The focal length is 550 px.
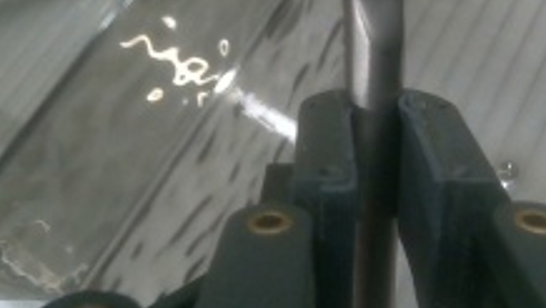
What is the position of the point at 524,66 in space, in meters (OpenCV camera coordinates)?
(0.099, -0.034, 0.204)

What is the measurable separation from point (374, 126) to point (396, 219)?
0.016 metres

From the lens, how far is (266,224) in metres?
0.067

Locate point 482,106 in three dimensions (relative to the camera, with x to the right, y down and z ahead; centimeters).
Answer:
(8.1, -1.8, 20.3)

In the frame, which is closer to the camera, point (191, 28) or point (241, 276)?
point (241, 276)

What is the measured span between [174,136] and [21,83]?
8.3cm

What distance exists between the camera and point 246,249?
2.47 inches

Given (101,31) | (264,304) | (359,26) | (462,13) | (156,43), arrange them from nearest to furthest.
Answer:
(264,304) < (359,26) < (101,31) < (156,43) < (462,13)

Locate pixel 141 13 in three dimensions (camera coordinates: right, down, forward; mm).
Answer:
(-39, -43, 165)

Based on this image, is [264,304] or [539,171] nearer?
[264,304]

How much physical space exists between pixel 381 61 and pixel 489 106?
13.8 cm

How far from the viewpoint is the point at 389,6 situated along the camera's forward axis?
0.080m

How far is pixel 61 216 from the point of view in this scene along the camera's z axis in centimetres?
18.4

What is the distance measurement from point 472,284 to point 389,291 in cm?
2.4

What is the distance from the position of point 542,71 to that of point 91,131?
16.5 centimetres

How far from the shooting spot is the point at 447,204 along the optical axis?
6.7 centimetres

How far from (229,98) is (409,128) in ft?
0.506

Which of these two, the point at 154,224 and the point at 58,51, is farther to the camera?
the point at 58,51

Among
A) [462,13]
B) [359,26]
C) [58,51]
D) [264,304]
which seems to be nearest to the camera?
[264,304]

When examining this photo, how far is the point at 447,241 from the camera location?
2.70 inches

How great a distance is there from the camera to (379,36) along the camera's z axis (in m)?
0.081

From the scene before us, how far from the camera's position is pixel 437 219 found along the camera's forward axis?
68 millimetres

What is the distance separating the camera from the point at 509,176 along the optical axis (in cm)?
19.3
